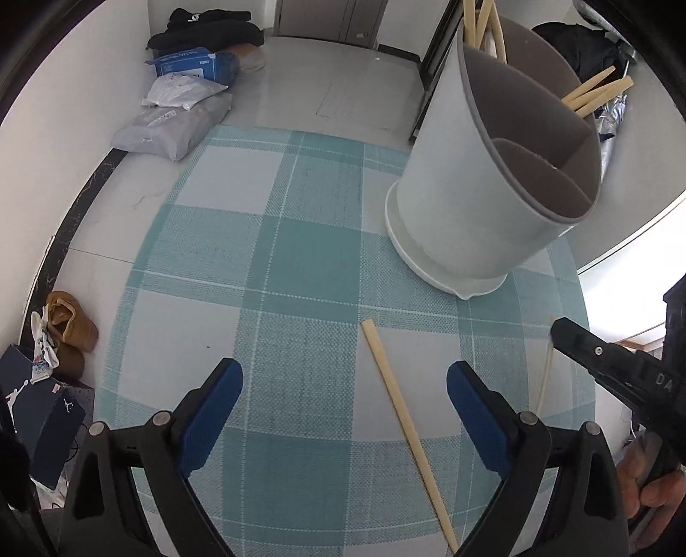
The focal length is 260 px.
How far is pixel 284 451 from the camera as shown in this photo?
0.123 meters

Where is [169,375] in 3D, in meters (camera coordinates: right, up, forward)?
(-0.100, -0.048, 0.124)

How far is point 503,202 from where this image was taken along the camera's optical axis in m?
0.096

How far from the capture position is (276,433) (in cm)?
12.6

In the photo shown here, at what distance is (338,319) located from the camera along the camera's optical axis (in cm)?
15.9

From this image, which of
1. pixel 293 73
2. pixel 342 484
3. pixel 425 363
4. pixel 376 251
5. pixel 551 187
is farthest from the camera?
pixel 293 73

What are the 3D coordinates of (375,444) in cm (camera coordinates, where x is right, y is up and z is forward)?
(1.9, -8.8, 13.4)

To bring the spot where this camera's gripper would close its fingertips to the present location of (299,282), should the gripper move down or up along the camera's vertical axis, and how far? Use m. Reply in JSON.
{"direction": "up", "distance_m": 0.041}

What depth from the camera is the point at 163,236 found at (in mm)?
153

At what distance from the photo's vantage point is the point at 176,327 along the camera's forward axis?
0.443 feet

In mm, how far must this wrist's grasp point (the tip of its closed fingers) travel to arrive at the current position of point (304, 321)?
37

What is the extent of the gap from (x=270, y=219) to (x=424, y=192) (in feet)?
0.344

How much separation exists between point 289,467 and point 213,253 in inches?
5.44

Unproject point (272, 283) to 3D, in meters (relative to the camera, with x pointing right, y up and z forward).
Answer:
(-0.043, 0.006, 0.159)

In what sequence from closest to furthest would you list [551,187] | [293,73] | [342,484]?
[551,187]
[342,484]
[293,73]

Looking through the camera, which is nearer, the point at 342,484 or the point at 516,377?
the point at 342,484

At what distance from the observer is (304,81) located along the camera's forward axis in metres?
1.009

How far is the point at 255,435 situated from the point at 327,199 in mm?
169

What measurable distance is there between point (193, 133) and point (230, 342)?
2.845ft

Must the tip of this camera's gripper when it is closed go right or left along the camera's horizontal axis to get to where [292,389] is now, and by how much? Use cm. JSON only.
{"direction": "left", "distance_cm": 2.7}

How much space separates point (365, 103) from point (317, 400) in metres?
1.280

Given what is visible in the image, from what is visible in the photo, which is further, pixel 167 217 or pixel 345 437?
pixel 167 217

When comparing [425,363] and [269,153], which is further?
[269,153]

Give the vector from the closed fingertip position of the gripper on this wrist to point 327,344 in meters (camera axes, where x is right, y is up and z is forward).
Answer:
(-0.008, 0.004, 0.022)

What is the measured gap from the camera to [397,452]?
0.134 metres

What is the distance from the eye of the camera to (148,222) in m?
0.589

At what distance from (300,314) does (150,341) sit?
9.7cm
